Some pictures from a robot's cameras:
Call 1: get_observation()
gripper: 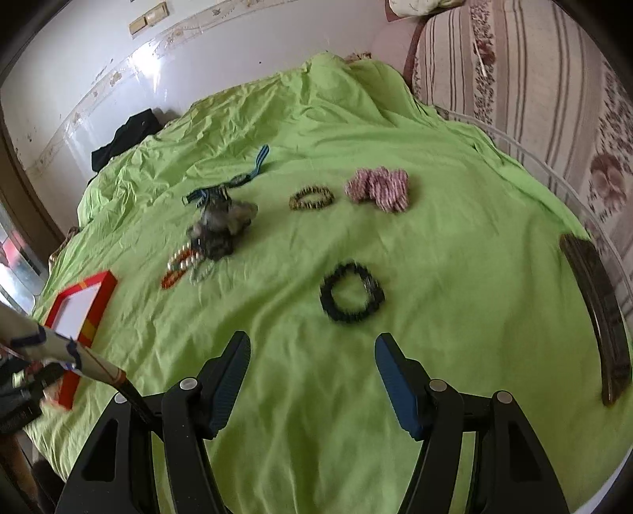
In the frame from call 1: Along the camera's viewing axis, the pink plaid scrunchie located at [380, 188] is 257 mm out.
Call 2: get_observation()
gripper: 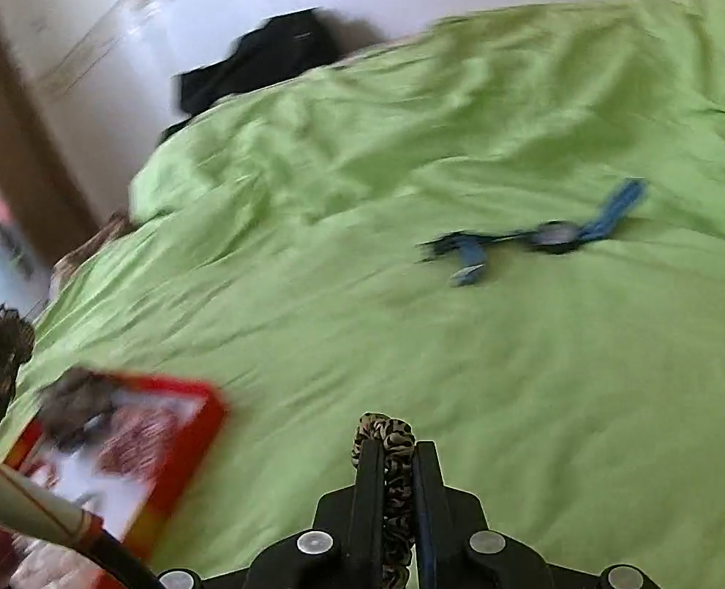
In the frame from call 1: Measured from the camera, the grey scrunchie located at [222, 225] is 258 mm away.
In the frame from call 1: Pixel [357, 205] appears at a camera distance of 278 mm.
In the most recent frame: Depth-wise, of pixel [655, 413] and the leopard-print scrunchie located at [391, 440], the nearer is the leopard-print scrunchie located at [391, 440].
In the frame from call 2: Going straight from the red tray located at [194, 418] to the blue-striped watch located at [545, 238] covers 325 mm.
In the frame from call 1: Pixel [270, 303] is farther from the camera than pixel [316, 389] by 70 mm.
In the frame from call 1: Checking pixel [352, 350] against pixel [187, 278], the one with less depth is pixel [352, 350].
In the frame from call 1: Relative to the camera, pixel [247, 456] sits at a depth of 127 mm.
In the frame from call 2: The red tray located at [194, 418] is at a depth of 309 mm.
